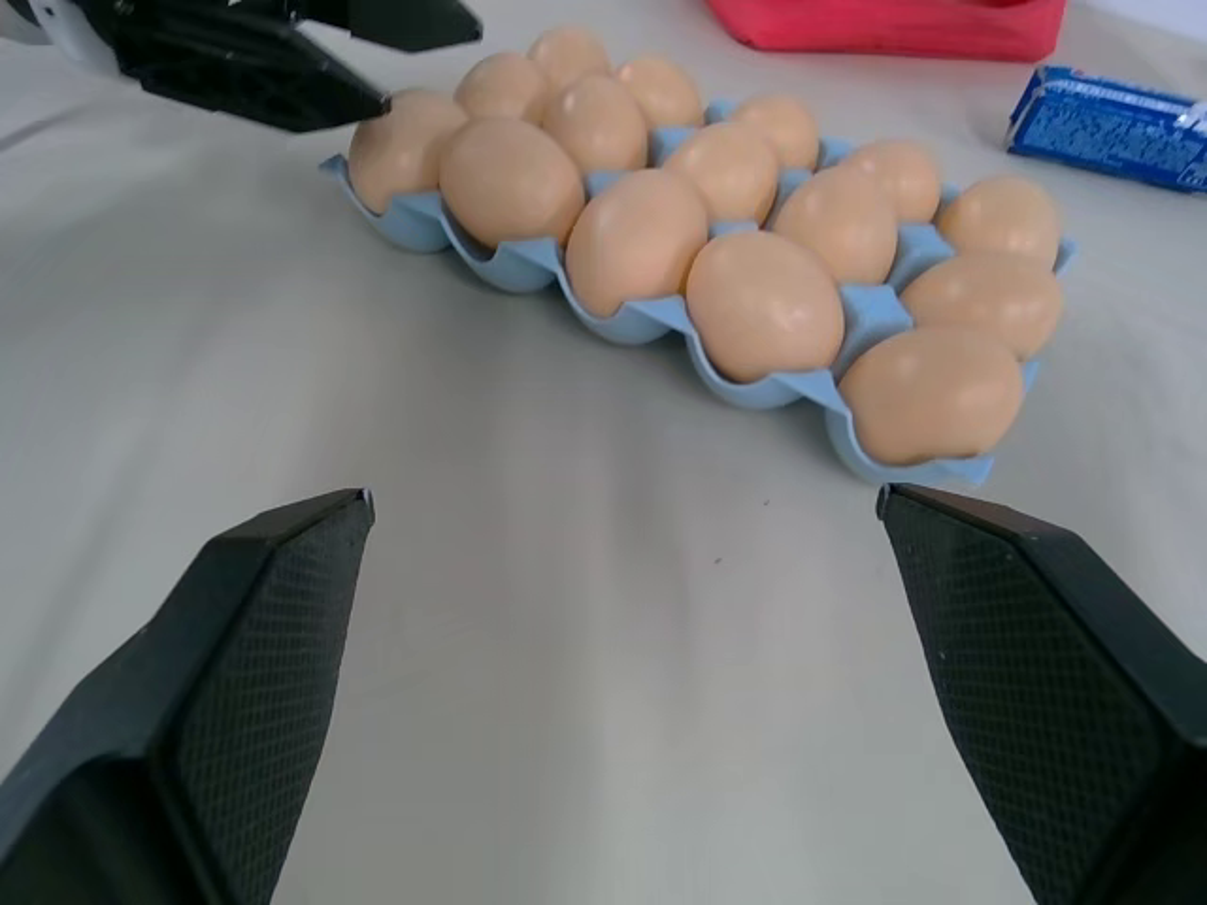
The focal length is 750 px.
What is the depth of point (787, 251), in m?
0.22
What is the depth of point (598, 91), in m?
0.27
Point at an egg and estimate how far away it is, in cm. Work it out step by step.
Pixel: (764, 306)
Opposite edges: (690, 317), (837, 288)
Size in the image = sqrt((837 - 690)^2 + (317 - 288)^2) = 150 px
Actual size ≈ 4.4 cm
Depth = focal length * actual size / size in the image = 750 * 4.4 / 150 = 22.0 cm
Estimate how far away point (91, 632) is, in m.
0.17
